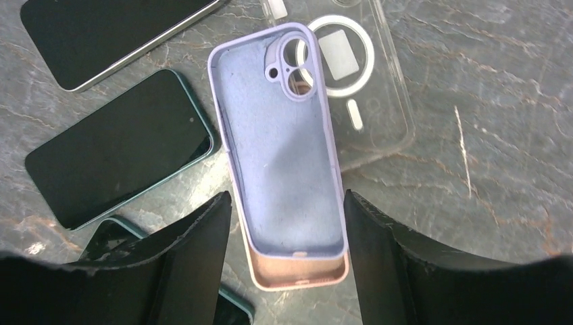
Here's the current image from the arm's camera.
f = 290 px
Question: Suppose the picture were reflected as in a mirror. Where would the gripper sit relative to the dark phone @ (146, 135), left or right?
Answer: left

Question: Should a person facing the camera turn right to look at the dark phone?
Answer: yes

